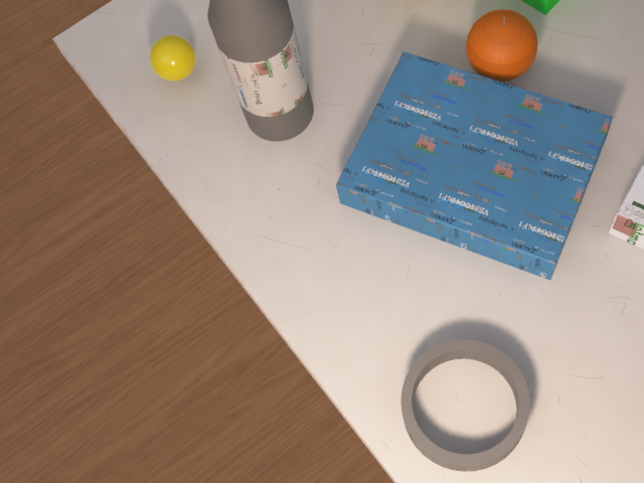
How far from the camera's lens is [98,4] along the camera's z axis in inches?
76.72

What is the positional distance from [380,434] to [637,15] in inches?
16.89

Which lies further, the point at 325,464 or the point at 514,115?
the point at 325,464

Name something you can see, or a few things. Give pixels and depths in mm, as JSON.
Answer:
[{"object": "ball", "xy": [172, 57], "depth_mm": 783}, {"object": "box", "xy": [475, 163], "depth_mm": 707}]

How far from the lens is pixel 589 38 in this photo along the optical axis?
2.562 ft

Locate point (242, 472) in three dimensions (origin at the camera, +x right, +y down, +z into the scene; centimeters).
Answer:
(-13.2, 38.2, 150.1)

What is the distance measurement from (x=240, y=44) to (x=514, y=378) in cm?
31.0

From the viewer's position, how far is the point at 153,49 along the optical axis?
0.790 meters

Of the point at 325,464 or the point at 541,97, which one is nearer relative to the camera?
the point at 541,97

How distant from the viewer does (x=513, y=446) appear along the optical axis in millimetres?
628

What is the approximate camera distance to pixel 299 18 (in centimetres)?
82.8

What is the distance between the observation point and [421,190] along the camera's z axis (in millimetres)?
703

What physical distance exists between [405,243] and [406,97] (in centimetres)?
12.1

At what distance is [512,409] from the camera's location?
65.9cm

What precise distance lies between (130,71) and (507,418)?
1.485 ft

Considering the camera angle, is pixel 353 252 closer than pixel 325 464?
Yes

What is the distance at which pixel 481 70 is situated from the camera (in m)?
0.750

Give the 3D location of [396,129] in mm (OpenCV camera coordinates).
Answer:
(61, -90, 728)
